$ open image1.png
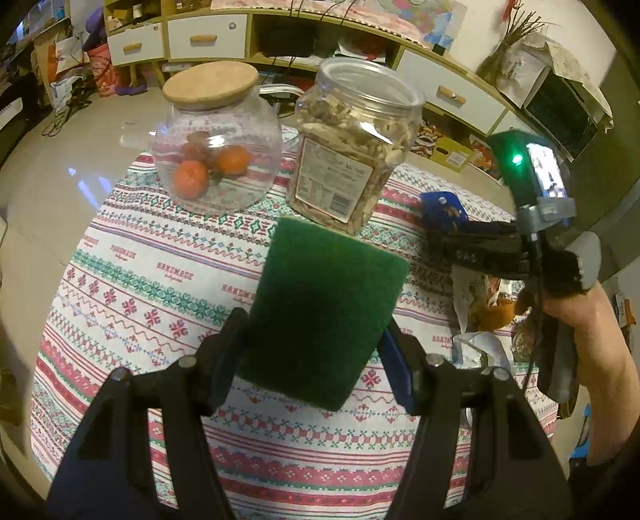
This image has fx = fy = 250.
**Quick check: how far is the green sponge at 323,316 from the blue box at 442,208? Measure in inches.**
8.9

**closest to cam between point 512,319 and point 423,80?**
point 512,319

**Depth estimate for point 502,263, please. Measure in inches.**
5.0

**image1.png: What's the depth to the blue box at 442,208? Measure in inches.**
9.8

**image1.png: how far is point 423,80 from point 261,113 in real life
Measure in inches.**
31.7

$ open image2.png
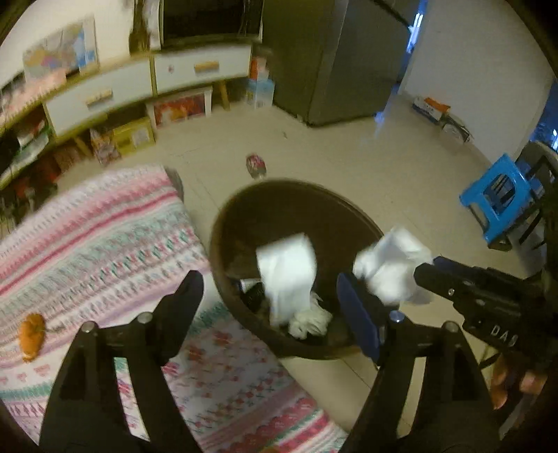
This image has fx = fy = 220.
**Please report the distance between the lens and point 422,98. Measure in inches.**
72.1

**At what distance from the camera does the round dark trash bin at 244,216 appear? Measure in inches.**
11.7

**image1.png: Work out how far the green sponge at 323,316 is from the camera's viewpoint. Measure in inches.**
3.7

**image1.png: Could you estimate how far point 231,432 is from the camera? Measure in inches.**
5.8

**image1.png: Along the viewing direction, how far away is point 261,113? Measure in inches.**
7.2

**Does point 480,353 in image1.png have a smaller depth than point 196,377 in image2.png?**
no

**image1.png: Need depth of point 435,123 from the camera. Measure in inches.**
31.8

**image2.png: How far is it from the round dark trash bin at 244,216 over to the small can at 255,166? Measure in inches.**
18.0

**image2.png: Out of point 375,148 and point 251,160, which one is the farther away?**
point 375,148

